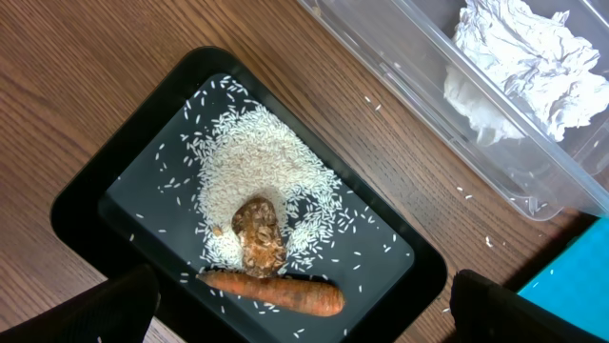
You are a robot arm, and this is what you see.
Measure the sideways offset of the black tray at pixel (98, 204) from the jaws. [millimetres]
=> Left 175 millimetres
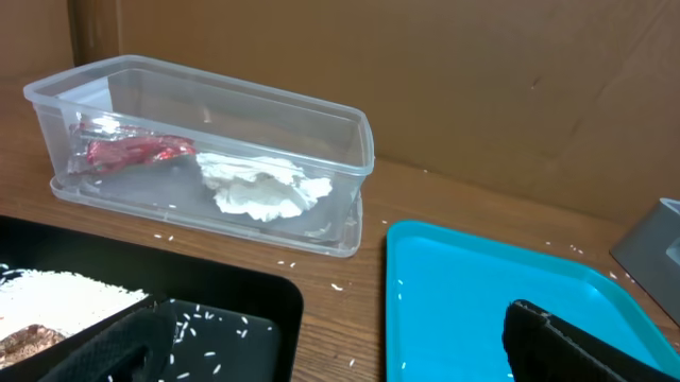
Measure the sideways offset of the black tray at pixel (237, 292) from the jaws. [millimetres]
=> Left 80 millimetres
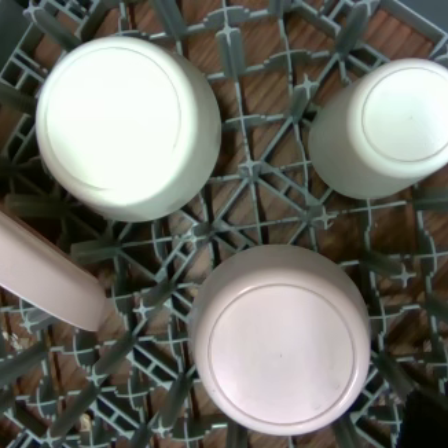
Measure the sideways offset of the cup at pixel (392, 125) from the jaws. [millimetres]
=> Right 97 millimetres
